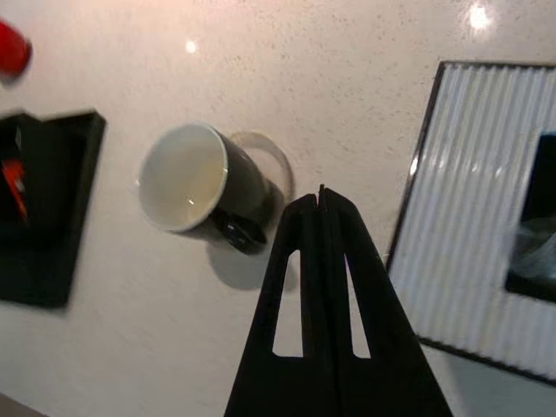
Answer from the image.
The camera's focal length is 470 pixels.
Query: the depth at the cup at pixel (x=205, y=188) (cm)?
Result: 37.4 cm
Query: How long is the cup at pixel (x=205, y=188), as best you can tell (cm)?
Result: 11.3 cm
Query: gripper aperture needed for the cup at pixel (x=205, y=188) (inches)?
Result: 3.1 in
